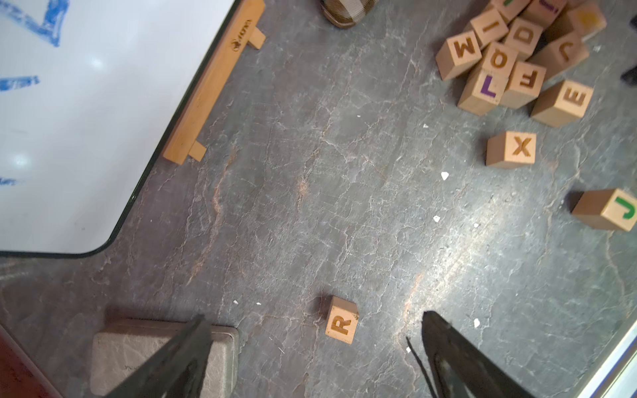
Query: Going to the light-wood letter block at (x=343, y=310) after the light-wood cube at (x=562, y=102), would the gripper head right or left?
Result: left
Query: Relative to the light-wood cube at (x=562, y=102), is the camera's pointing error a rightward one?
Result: no
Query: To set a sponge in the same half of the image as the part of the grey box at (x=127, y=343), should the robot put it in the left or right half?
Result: left
